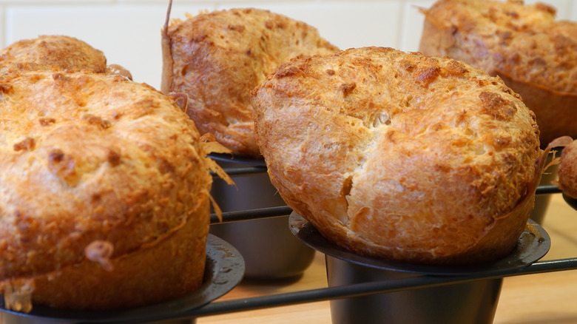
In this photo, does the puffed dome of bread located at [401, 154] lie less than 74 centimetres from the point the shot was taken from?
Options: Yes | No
Yes
